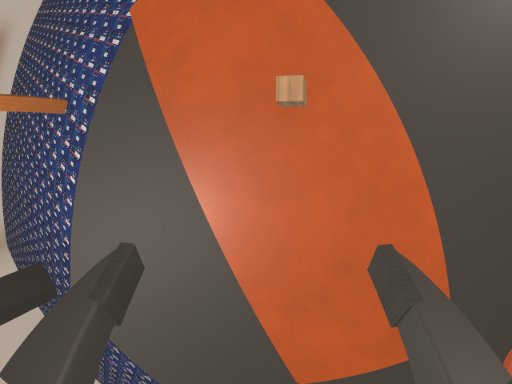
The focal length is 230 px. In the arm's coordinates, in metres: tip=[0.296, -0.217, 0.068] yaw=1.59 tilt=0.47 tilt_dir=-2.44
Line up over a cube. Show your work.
Cube: pixel (291, 91)
Going straight down, the gripper lands at: (298, 203)
Gap right in the image ≈ -0.004 m
Gap up in the image ≈ 0.093 m
Image right, in the arm's axes = (cos(yaw), sin(yaw)) = (cos(1.59), sin(1.59)) = (-0.019, 1.000)
Image up, in the arm's axes = (-sin(yaw), cos(yaw)) = (-1.000, -0.019)
Move = gap right · image right + gap up · image up = -0.004 · (-0.019, 1.000) + 0.093 · (-1.000, -0.019) = (-0.093, -0.006) m
Target = tip + move = (0.296, -0.217) + (-0.093, -0.006) = (0.203, -0.223) m
Length of the move = √((-0.093)² + (-0.006)²) = 0.093 m
Lined up before moving (within 0.02 m)? 0.093 ≥ 0.02, so no
